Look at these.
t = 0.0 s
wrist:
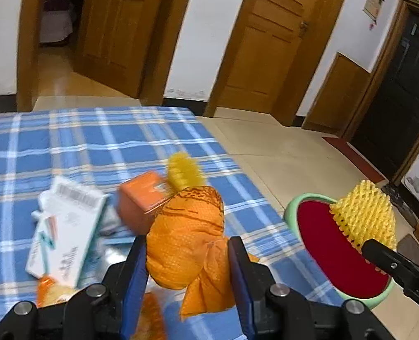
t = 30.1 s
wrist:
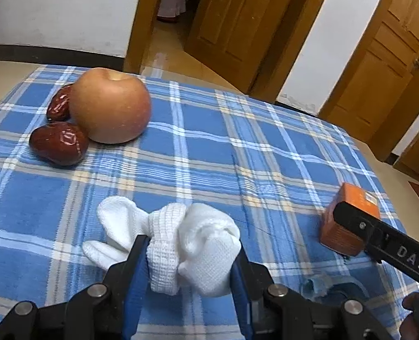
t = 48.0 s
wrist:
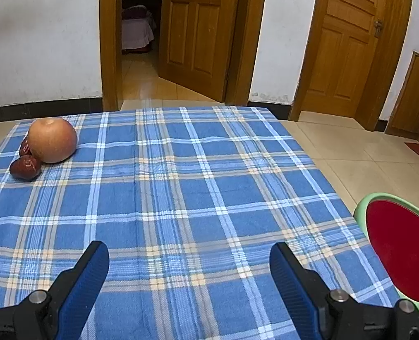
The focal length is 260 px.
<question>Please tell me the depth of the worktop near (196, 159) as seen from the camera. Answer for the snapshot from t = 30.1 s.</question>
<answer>Approx. 24.5 cm</answer>
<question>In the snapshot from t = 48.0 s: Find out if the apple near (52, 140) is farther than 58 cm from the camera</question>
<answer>Nope</answer>
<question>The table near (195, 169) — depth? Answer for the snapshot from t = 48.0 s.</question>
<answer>Approx. 35.4 cm</answer>
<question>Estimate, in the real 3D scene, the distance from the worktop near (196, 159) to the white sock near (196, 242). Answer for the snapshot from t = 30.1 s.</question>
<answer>Approx. 14.8 cm</answer>
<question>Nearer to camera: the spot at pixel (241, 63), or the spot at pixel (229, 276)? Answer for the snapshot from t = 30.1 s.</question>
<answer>The spot at pixel (229, 276)</answer>
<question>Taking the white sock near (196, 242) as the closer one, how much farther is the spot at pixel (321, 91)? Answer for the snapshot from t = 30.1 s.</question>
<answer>Approx. 146.6 cm</answer>
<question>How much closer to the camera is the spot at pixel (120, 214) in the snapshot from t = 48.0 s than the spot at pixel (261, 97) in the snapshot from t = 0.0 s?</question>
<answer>205.5 cm</answer>
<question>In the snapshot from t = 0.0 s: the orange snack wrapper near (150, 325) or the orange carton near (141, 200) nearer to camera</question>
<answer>The orange snack wrapper</answer>
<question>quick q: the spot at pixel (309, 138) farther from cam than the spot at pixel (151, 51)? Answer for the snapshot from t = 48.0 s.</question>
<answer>Nope</answer>
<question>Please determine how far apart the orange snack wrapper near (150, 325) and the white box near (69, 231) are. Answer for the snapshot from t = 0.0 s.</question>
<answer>Approx. 9.8 cm</answer>
